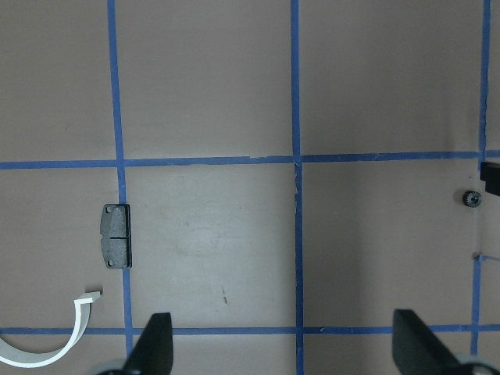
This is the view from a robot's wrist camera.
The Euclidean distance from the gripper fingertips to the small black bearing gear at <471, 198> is 42.6 centimeters.
